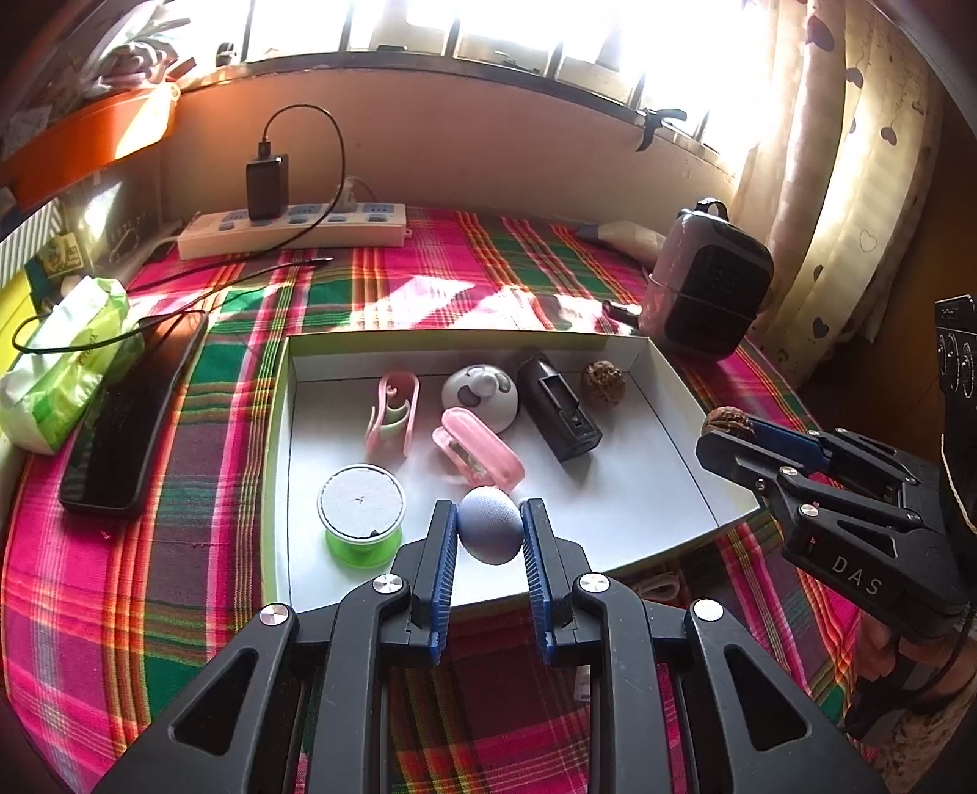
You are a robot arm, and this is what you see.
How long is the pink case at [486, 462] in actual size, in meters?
0.046 meters.
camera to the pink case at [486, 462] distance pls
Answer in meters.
0.169 meters.
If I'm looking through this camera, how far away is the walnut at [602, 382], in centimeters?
22.6 centimeters.
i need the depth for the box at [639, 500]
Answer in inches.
7.9 inches.
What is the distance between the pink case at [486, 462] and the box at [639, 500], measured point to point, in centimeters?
9.7 centimeters.
